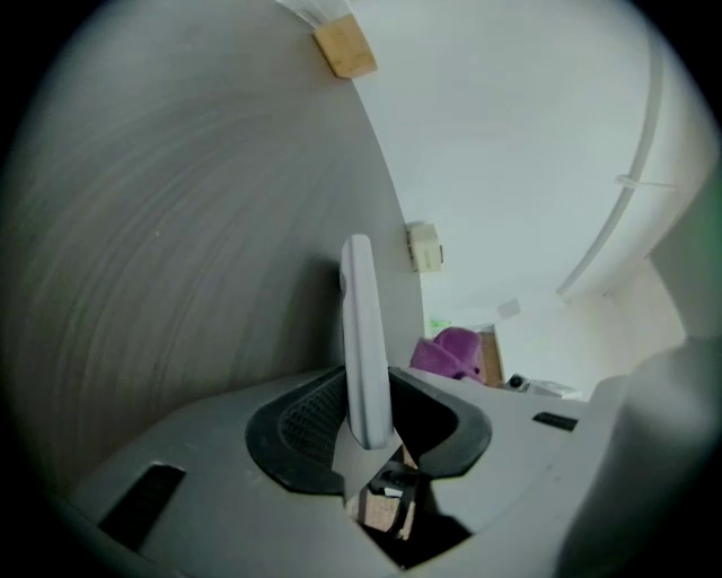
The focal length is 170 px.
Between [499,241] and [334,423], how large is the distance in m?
1.059

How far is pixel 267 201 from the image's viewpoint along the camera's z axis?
2.90 inches

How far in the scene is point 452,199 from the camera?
0.621 metres

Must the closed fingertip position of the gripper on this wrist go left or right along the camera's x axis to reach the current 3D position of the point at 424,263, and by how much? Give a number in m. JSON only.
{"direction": "right", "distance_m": 0.265}

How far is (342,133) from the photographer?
181 millimetres

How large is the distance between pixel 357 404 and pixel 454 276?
115.3 centimetres

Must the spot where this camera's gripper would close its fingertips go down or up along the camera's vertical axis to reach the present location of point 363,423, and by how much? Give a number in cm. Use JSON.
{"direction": "down", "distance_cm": 1.9}

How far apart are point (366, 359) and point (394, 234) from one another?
36.9 cm

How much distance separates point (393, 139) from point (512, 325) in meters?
1.797

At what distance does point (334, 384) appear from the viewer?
0.268 ft

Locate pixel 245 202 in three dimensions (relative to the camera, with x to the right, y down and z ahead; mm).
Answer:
(-52, -37, 62)

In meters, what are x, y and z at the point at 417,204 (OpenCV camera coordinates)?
(0.228, -0.345, 0.669)

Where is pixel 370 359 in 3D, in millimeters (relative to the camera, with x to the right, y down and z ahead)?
(3, 40, 88)

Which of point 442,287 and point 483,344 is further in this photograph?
point 483,344

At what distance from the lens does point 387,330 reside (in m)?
0.229

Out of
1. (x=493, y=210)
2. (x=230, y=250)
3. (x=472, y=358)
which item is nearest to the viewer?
(x=230, y=250)

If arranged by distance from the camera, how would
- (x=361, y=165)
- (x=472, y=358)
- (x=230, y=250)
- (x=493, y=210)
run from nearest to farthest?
(x=230, y=250) → (x=472, y=358) → (x=361, y=165) → (x=493, y=210)

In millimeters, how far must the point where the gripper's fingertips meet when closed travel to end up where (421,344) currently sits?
58

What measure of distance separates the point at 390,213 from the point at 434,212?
39.2cm

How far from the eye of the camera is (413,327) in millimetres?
485

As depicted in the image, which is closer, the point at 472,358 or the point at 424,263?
the point at 472,358

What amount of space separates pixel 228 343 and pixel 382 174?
506 mm

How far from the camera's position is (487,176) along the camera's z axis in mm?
509

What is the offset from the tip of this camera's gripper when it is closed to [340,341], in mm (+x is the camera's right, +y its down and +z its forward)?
(-27, -9, 20)

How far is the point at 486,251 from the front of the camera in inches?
32.96

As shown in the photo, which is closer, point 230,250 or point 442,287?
point 230,250

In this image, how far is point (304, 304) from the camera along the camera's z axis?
0.091m
